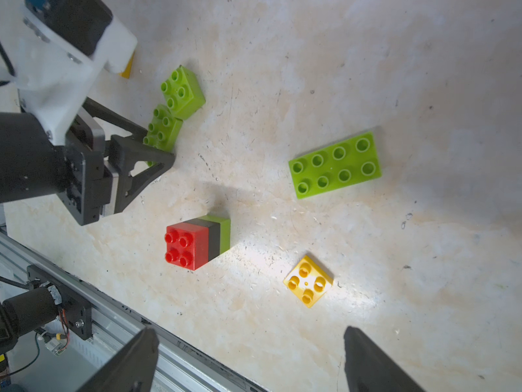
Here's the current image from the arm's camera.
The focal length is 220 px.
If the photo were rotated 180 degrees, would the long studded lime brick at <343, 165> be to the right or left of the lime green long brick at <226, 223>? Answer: left
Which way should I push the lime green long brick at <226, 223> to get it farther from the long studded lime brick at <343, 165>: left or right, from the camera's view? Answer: left
